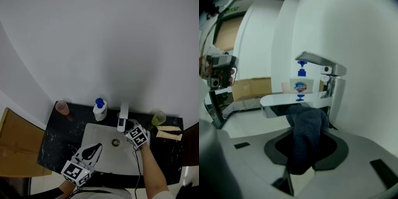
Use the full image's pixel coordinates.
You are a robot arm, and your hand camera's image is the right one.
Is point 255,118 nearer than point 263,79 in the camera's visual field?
Yes

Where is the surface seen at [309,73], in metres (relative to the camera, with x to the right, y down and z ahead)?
(0.058, -0.142, 0.295)

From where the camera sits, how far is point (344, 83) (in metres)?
0.10

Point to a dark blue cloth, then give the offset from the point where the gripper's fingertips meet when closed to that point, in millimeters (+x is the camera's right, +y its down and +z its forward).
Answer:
[305,134], offset (3, -5, -38)

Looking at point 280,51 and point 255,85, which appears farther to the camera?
point 255,85

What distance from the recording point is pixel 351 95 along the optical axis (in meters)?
0.12

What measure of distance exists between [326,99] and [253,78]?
94.1cm

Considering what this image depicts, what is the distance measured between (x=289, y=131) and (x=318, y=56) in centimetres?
11.3

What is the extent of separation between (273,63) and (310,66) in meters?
0.41

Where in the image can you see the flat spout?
(291,102)

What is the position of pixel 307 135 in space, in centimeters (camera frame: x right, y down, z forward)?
(1.1, 4.7, 6.9)

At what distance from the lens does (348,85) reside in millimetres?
128

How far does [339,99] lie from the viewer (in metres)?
0.11

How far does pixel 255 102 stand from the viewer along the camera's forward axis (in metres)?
0.33

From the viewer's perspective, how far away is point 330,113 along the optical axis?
11.2 cm

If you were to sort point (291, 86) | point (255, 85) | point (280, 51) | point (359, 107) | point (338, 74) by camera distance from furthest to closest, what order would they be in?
point (255, 85)
point (280, 51)
point (291, 86)
point (359, 107)
point (338, 74)

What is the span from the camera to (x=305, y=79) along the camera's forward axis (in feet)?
0.61

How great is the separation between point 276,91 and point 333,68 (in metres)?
0.59

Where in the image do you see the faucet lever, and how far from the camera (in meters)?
[320, 61], 0.081 meters

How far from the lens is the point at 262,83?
2.488 feet
